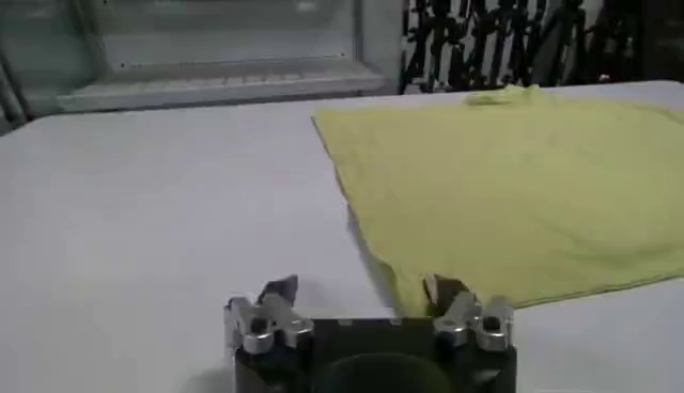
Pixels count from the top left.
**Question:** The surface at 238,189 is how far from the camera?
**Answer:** 0.352 m

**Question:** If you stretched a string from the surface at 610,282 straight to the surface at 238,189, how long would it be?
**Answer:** 0.315 m

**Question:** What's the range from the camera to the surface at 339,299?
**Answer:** 0.227 m

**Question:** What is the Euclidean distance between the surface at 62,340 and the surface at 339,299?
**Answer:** 0.162 m

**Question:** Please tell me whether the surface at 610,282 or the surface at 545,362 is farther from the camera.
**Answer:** The surface at 610,282

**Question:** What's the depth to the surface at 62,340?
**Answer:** 0.201 m

